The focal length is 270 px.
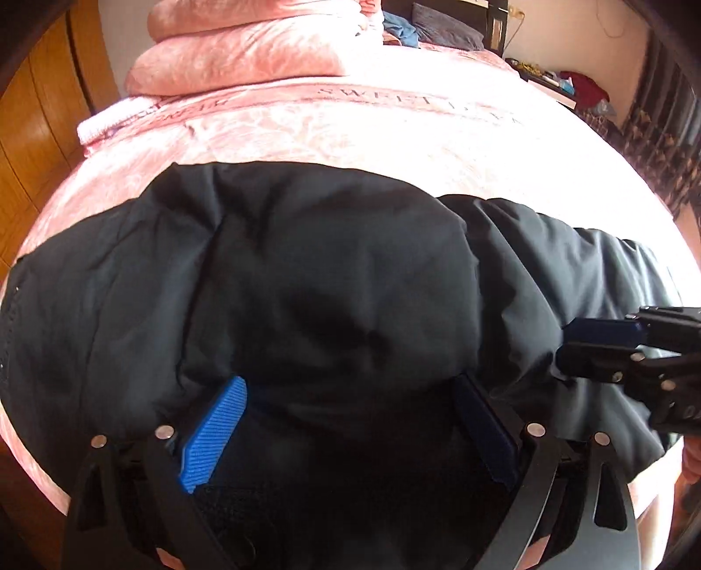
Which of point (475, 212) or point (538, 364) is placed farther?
point (475, 212)

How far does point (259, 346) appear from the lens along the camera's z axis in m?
0.107

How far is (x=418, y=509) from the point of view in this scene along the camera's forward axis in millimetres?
80

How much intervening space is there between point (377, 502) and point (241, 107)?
484 mm

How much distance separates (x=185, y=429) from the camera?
0.066m

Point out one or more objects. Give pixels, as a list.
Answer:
- cluttered bedside shelf [552,83]

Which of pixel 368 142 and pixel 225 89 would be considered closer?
pixel 368 142

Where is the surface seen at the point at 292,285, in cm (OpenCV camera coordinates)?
(-2.4, -0.5, 11.1)

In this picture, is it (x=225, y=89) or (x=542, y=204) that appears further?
(x=225, y=89)

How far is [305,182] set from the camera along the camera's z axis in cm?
13.7

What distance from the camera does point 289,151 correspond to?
0.748 feet

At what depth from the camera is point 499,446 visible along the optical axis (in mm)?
66

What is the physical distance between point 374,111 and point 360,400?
0.342m

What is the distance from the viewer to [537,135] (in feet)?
0.988

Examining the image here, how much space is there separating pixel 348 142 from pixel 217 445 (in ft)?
0.873

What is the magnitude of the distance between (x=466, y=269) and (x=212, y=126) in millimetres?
385

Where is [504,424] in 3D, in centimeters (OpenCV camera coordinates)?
(5.0, 4.1, 6.9)

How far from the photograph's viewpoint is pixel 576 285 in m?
0.125
